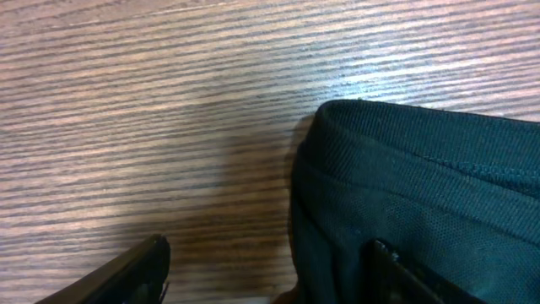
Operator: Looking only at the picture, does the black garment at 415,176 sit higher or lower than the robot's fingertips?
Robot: Higher.
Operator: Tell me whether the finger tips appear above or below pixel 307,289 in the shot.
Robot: Above.
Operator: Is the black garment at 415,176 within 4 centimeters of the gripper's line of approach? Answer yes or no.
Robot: No.
